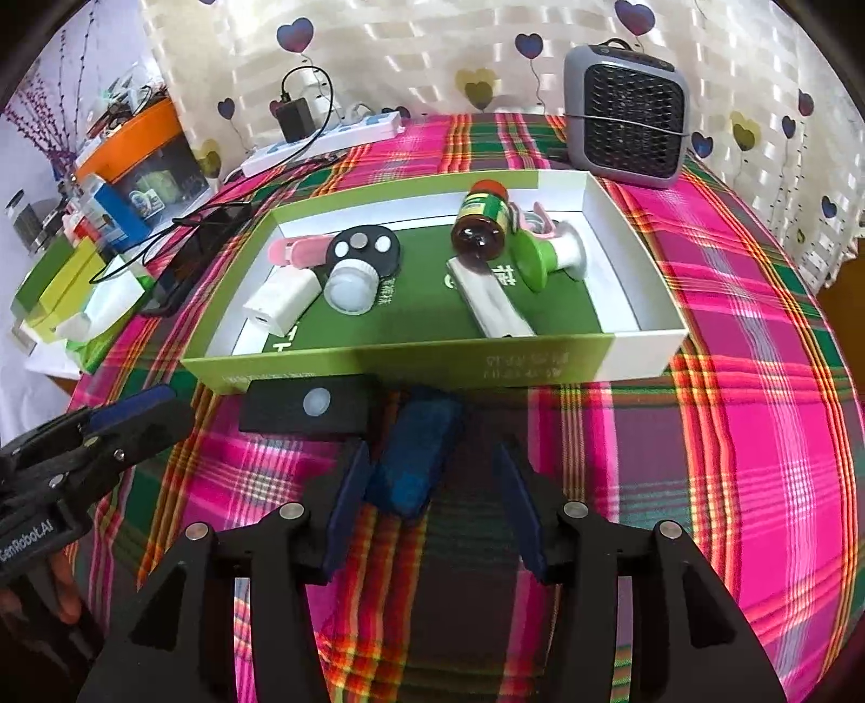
To get the black disc over to the blue block at 413,464, would it have to move closer to the camera or farther from the camera?
closer

In comparison with the brown bottle, is the white charger positioned left or right in the photo?
left

In this wrist-camera shot, is the grey fan heater to the right or the left of the black sensor bar at 307,408?
right

In image coordinates, must the grey fan heater move up or down to reach the white round lamp?
down

The blue block at 413,464 is the destination. Which way should the white charger be pushed: left or right?
right

Looking at the picture, would you say the white round lamp is left or right of the silver bar at 489,305?
left

Which horizontal direction does the black disc take toward the grey fan heater in this image, right or left?
right

